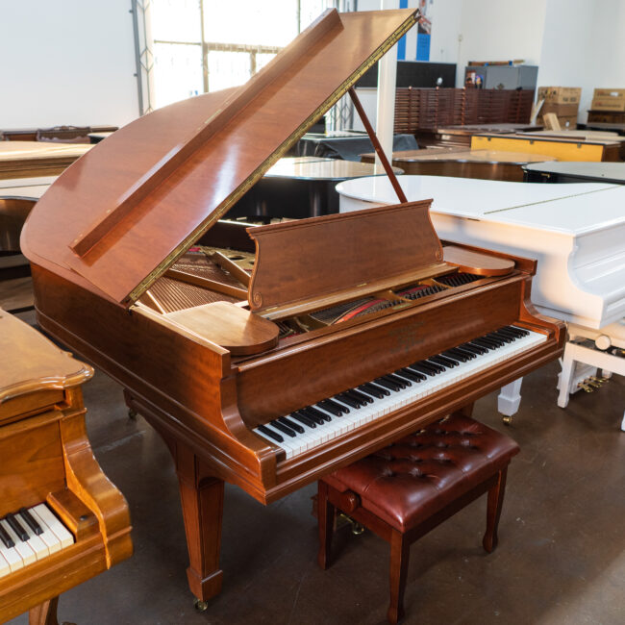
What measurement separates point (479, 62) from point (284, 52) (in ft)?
40.6

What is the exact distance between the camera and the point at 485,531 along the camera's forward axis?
2375mm

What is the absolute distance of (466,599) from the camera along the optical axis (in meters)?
2.06

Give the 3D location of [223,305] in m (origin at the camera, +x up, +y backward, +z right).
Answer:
(0.02, -1.91, -0.28)

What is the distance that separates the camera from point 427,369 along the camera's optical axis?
2.04m

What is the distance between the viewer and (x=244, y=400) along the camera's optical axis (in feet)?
5.37

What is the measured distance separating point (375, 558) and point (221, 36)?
9355 millimetres

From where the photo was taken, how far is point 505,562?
2.23 m

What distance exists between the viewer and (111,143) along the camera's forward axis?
2654 millimetres

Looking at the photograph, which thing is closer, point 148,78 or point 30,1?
point 30,1

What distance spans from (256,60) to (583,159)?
5.57 metres

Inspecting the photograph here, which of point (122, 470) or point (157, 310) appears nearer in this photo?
point (157, 310)

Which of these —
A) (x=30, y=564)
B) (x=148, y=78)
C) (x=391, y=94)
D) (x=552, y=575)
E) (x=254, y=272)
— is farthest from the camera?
(x=148, y=78)

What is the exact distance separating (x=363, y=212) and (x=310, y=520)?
49.7 inches

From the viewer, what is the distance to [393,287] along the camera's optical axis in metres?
2.17

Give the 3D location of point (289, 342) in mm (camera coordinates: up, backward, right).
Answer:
(-86, -1724, -65)

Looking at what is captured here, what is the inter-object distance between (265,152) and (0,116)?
23.5 ft

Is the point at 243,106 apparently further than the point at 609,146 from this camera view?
No

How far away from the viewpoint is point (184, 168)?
182 centimetres

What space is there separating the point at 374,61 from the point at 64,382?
128 centimetres

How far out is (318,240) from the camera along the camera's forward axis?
6.45ft

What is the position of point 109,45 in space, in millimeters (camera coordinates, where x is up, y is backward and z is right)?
(3636, -8227, -2771)

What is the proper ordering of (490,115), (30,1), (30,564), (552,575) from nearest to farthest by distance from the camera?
(30,564) < (552,575) < (30,1) < (490,115)
